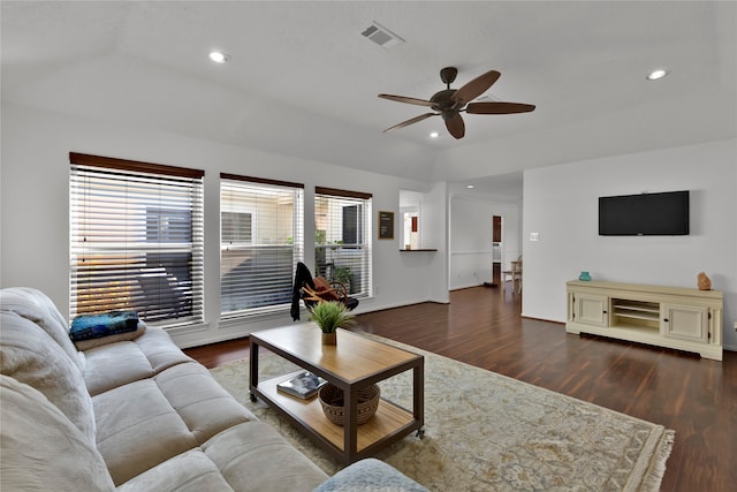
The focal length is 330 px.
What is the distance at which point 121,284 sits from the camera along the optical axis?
3.48 meters

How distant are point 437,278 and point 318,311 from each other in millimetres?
4583

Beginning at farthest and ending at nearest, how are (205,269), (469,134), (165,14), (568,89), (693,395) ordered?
1. (469,134)
2. (205,269)
3. (568,89)
4. (693,395)
5. (165,14)

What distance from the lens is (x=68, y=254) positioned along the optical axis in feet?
10.4

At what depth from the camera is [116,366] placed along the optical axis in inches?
80.7

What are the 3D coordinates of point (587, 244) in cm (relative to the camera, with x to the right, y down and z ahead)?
(317, -2, 481)

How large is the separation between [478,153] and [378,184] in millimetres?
1722

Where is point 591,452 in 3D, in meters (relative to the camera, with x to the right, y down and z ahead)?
(1.32, 1.22, 1.98)

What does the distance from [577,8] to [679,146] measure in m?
3.09

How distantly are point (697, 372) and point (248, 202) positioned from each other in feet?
17.1

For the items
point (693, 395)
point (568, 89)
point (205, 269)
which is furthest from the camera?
point (205, 269)

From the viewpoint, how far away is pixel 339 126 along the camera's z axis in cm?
438

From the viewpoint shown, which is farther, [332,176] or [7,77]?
[332,176]

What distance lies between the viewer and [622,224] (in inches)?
175

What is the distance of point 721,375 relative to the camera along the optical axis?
123 inches

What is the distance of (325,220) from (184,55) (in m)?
2.86

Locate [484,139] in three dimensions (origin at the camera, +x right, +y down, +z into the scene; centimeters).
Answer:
(177, -162, 508)

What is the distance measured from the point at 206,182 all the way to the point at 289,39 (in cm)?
210

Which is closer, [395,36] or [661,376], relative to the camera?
[395,36]

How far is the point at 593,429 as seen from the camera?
221 centimetres

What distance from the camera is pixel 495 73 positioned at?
2258 mm

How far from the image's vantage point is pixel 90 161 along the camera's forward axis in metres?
3.22
